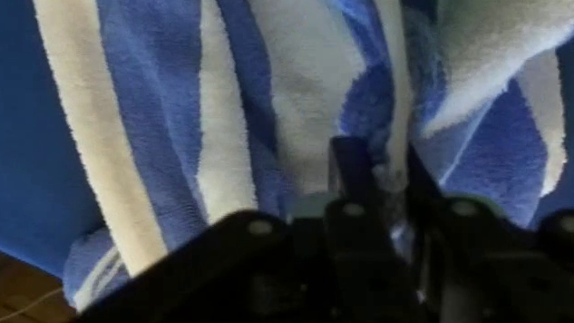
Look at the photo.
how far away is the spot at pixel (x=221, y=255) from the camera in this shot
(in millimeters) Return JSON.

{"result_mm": 113}

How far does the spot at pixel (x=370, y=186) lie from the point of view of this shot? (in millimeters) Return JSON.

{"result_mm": 142}

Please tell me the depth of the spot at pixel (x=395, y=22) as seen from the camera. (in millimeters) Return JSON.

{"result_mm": 161}

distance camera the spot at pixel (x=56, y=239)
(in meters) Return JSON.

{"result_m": 0.525}

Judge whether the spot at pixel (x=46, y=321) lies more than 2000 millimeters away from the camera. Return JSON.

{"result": false}

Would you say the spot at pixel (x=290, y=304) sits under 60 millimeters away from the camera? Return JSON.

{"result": false}

